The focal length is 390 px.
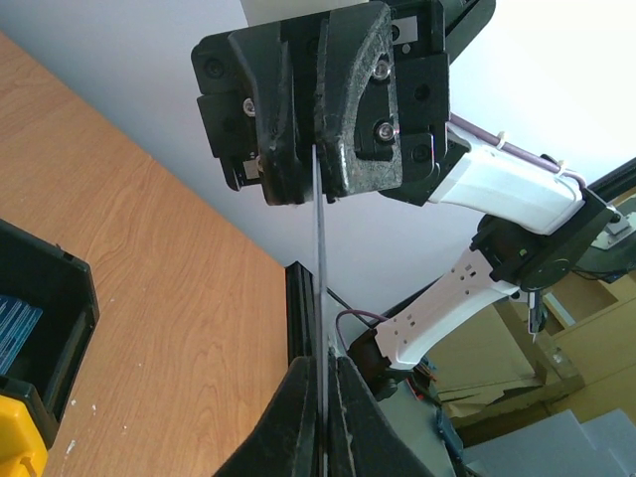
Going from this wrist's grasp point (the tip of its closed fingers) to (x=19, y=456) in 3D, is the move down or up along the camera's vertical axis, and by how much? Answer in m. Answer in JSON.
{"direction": "down", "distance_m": 0.096}

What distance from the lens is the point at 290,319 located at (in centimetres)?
69.3

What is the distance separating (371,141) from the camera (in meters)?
0.141

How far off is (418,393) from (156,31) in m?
0.950

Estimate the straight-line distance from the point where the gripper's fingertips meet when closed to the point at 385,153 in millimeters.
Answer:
85

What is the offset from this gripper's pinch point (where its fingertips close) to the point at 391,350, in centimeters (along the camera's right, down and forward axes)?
(10.5, 12.0, 44.9)

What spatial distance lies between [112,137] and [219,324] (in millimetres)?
330

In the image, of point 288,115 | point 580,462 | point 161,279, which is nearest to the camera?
point 288,115

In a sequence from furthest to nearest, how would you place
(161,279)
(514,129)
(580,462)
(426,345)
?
(580,462) > (514,129) > (426,345) > (161,279)

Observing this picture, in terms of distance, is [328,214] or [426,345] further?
[328,214]

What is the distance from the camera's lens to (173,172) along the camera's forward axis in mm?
711

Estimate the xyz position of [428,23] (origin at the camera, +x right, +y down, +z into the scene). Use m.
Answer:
(0.045, -0.085, 0.152)

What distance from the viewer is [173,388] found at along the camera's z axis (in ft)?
1.337

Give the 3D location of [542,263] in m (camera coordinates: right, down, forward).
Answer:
(0.235, 0.025, 0.398)

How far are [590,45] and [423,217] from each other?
0.399 meters

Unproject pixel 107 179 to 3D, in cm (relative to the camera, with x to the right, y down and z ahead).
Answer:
(-28.0, -8.2, 52.3)

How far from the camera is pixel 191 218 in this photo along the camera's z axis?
2.070 ft

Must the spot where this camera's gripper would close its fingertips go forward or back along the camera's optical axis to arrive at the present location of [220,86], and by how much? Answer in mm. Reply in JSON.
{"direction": "forward", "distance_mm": 62}

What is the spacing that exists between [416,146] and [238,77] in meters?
0.076

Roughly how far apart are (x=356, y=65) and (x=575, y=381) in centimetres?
360.8

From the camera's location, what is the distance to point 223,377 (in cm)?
47.5

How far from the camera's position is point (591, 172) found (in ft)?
2.524

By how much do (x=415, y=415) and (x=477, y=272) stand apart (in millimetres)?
556

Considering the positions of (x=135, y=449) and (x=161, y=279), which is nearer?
(x=135, y=449)

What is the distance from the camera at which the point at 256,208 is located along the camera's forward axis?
2.516 feet

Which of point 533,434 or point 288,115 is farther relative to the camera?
point 533,434

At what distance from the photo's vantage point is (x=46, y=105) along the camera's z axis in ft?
1.672
